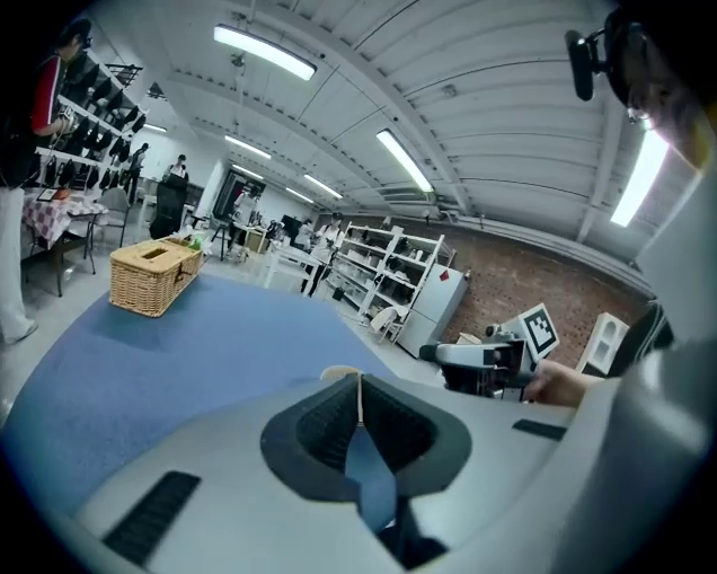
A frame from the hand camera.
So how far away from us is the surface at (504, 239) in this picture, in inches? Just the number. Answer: 91.0
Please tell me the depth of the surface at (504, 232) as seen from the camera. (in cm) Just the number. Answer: 217.5
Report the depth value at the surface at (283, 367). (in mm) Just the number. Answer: 297
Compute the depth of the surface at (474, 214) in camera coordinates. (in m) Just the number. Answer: 2.778
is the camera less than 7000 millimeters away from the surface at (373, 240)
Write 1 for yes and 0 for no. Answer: 1
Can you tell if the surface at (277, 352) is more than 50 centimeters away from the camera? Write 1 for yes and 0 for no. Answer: 0
